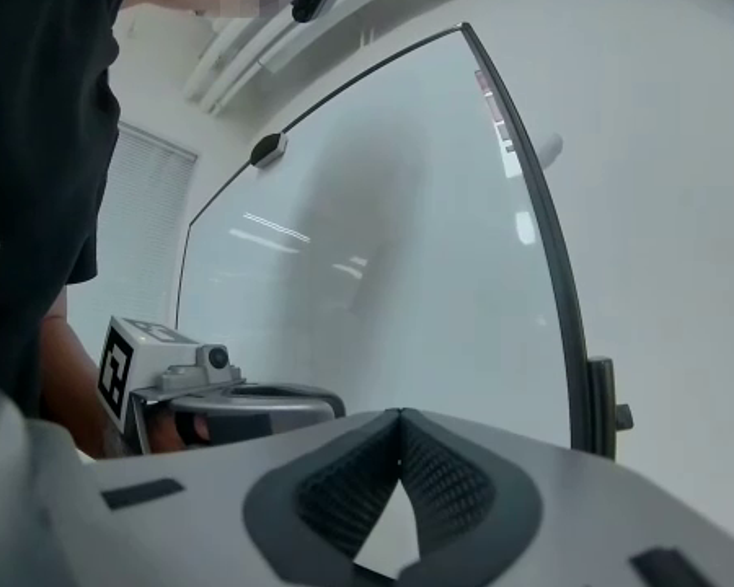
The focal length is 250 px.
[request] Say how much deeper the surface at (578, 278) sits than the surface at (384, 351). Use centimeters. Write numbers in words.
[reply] twelve centimetres
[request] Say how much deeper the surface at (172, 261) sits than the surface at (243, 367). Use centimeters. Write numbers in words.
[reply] seventy-two centimetres
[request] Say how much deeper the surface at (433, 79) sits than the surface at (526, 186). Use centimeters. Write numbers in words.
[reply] nine centimetres
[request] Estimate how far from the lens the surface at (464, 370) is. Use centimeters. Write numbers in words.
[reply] twenty-four centimetres
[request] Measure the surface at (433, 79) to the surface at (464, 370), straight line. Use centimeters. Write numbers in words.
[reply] forty-four centimetres
